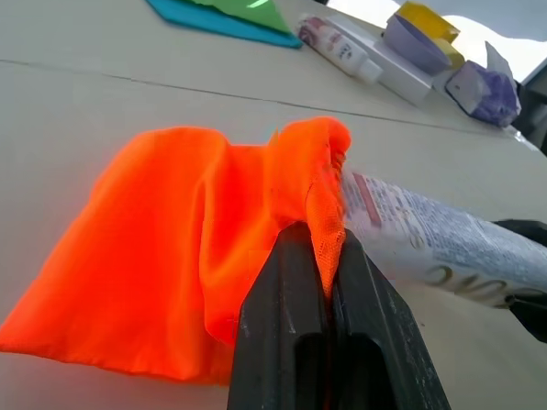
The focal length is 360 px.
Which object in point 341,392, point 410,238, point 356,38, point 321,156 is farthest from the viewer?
point 356,38

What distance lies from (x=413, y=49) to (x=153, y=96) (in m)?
0.472

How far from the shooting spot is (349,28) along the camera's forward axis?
1.765 feet

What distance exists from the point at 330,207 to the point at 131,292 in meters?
0.078

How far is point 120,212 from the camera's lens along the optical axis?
143mm

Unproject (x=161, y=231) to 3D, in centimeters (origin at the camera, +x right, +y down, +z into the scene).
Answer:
(-4.3, 1.0, 13.9)

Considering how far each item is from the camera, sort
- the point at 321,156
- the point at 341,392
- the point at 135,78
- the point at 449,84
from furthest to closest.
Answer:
the point at 449,84 → the point at 135,78 → the point at 321,156 → the point at 341,392

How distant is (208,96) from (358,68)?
270 millimetres

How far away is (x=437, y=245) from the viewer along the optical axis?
0.432 ft

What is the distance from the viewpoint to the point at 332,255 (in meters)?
0.072

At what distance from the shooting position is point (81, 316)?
114mm

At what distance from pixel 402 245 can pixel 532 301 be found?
0.286ft

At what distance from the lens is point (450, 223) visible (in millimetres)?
149

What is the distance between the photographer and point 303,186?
0.291 ft

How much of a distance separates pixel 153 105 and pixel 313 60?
291 millimetres

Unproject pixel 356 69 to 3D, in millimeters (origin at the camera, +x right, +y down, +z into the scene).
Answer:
(111, -183, 485)

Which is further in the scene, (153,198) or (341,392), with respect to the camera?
(153,198)

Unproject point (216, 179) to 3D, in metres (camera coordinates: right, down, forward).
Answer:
(-0.019, -0.009, 0.122)

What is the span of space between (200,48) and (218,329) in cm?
32.1

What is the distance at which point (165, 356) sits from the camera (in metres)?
0.112

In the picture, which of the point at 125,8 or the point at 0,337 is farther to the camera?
the point at 125,8

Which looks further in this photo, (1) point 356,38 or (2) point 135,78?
(1) point 356,38

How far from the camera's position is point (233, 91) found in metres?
0.321
